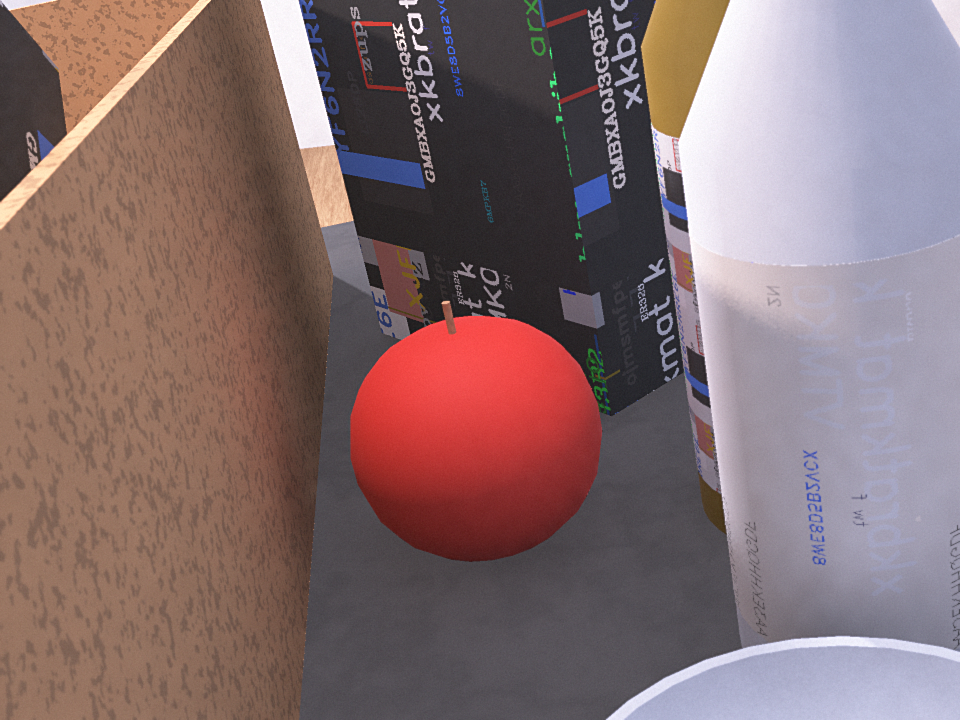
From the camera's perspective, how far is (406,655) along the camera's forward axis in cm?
34.2

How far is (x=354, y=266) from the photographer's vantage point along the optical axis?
2.155 feet

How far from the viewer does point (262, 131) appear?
497 mm

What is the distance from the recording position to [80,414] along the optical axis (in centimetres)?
20.5

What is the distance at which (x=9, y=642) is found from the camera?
15.9 cm

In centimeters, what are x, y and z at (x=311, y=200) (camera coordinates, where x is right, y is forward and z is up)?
(-8.9, 62.3, 8.4)

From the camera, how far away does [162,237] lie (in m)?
0.289

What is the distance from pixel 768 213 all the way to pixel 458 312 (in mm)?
270

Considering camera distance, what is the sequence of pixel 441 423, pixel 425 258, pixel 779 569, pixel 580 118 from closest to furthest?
1. pixel 779 569
2. pixel 441 423
3. pixel 580 118
4. pixel 425 258

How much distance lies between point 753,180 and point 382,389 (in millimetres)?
149

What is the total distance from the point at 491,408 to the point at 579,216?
0.103 m

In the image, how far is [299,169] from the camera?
599 millimetres

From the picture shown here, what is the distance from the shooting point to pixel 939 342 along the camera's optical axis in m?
0.245

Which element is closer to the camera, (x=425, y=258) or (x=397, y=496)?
(x=397, y=496)

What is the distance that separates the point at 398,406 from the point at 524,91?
0.129 meters

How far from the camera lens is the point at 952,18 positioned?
136.81 inches

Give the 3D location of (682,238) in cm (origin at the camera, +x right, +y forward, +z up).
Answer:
(5.6, 32.6, 3.4)

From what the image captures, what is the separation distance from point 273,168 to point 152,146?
210 mm

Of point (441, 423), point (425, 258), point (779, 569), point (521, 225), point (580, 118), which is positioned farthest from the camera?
point (425, 258)

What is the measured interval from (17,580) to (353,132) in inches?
14.31

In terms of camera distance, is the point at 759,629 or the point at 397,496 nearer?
the point at 759,629

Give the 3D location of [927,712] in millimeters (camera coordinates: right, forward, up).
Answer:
(96, 252, -76)
